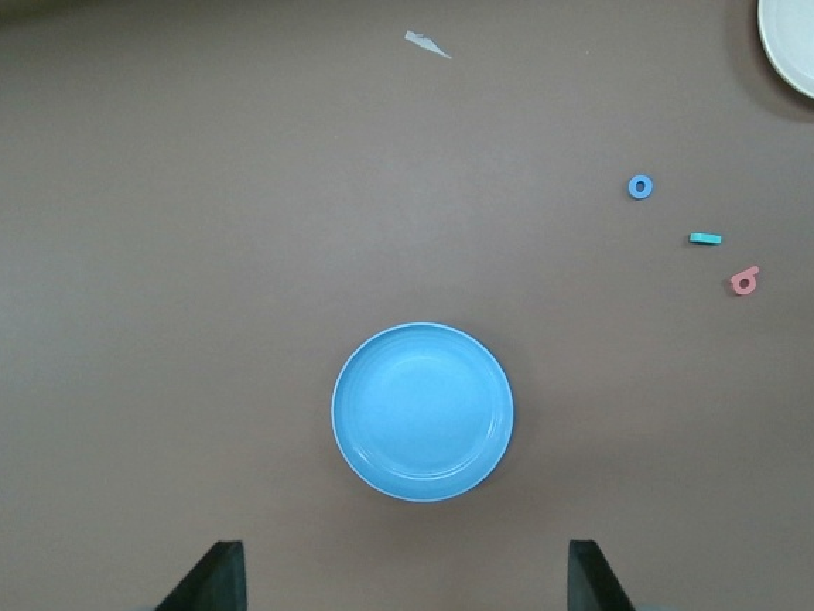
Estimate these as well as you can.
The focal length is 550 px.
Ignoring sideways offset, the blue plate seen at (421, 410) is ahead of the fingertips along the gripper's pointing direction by 44.5 cm.
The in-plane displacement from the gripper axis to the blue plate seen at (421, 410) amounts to 1.3 cm left and 5.0 cm down.
